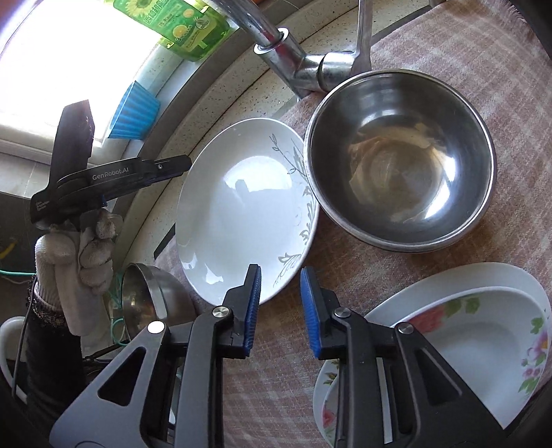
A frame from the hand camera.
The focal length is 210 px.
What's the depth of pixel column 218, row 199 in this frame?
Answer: Approx. 23.6 centimeters
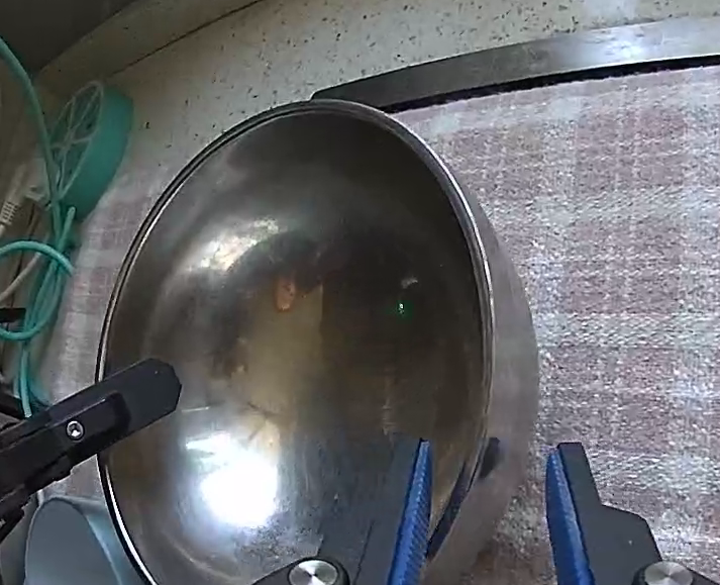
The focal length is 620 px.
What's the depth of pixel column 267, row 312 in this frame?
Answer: Approx. 19.3 centimeters
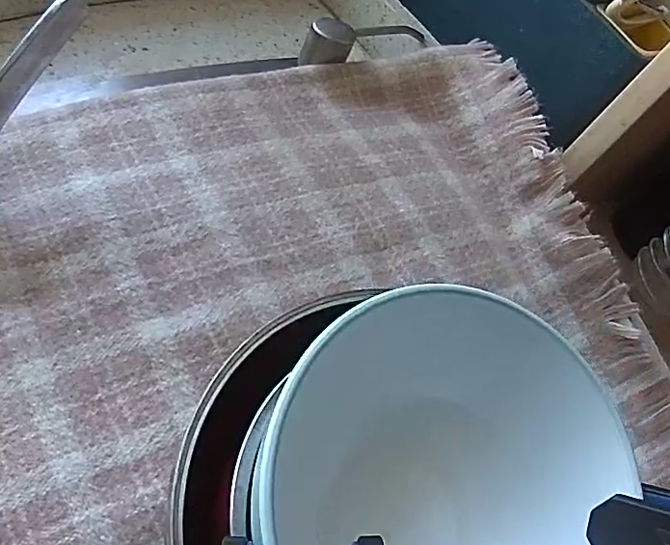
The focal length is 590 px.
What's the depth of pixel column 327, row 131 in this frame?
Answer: Approx. 32.7 centimeters
